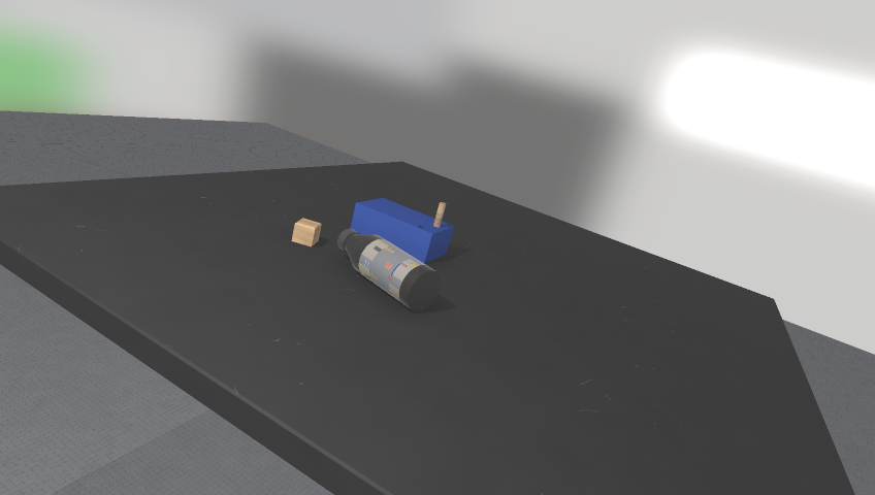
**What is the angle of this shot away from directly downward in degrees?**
around 72 degrees

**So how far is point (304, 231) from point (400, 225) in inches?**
around 6 inches

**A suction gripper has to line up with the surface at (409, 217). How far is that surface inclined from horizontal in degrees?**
around 0 degrees

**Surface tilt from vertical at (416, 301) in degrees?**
around 0 degrees

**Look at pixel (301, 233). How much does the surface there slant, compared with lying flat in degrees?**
around 90 degrees

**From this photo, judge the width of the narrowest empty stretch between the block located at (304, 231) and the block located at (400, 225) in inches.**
around 3 inches

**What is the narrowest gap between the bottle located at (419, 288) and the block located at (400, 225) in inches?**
around 3 inches

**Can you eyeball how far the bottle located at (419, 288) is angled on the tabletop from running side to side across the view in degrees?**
around 44 degrees

